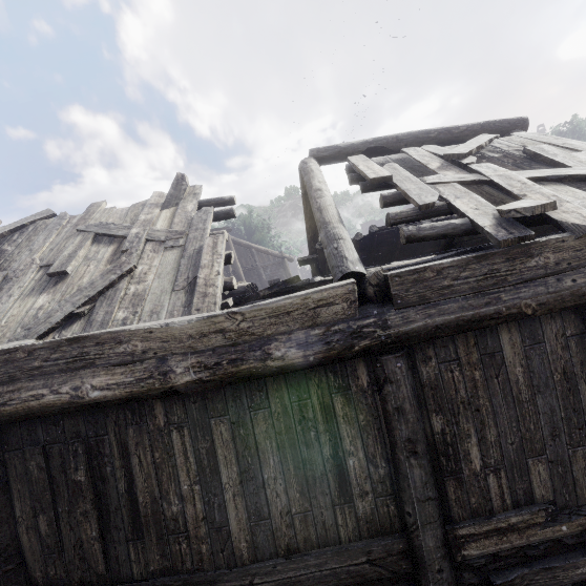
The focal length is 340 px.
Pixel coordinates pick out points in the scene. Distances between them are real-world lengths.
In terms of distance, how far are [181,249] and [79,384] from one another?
3092mm

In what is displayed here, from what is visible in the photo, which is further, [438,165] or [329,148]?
[329,148]

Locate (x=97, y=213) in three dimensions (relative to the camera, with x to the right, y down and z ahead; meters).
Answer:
(-4.44, -1.79, 7.79)

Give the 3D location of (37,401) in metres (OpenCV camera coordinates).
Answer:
(-2.81, 1.20, 3.72)

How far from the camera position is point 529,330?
364 cm

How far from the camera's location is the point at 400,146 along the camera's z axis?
26.6 ft

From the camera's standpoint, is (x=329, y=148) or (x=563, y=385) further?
(x=329, y=148)

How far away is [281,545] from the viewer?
12.3 feet

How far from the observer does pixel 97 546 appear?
378 centimetres

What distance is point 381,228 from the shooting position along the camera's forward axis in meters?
10.7

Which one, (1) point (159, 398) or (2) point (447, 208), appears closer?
(1) point (159, 398)

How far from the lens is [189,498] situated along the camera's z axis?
150 inches

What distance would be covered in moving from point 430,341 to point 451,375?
44 centimetres

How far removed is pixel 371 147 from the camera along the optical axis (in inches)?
322

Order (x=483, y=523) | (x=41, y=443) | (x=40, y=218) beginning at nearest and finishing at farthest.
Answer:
(x=483, y=523)
(x=41, y=443)
(x=40, y=218)

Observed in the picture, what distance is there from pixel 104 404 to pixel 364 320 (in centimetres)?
309

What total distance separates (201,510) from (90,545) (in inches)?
51.6

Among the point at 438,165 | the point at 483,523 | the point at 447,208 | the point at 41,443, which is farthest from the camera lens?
the point at 438,165

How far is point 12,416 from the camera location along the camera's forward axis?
3749 mm

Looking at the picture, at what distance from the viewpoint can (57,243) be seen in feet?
23.1

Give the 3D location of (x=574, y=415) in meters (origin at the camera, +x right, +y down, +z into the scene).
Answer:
(3.14, 1.36, 3.63)

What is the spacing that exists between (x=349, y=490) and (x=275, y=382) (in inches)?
58.1

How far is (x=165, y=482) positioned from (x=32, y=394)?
1.77 meters
